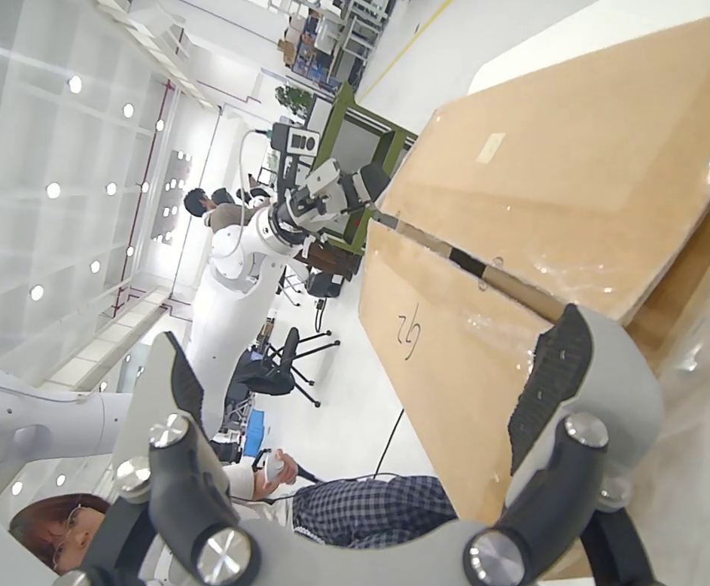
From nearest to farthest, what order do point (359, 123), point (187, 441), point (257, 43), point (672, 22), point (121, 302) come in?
point (187, 441) → point (672, 22) → point (359, 123) → point (257, 43) → point (121, 302)

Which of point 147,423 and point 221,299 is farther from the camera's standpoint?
point 221,299

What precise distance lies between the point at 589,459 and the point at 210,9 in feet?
20.18

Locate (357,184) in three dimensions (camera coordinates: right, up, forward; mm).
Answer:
(0, 145, 490)

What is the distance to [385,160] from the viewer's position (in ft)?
5.58

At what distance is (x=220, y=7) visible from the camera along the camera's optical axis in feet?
15.19

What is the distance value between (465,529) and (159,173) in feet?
23.00

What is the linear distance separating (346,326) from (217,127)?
459.8 cm

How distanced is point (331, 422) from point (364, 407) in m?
0.56

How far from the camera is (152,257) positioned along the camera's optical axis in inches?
244.22

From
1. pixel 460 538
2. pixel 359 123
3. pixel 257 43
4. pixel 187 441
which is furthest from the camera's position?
pixel 257 43

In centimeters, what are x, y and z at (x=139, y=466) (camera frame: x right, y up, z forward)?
(-4.8, -3.8, 7.9)

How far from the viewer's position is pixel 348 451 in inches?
86.80

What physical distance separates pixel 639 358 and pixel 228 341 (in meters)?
0.58

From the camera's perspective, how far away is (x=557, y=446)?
0.07 metres

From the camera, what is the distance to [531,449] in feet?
0.24

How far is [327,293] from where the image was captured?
348.8 cm

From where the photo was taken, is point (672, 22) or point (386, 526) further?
point (386, 526)

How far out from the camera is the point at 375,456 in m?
1.88

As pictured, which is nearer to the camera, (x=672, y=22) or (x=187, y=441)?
(x=187, y=441)

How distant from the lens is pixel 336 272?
126.20 inches

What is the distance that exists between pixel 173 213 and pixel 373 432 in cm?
558.1

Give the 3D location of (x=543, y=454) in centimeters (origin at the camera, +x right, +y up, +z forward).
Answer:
(3.9, -3.3, 7.0)
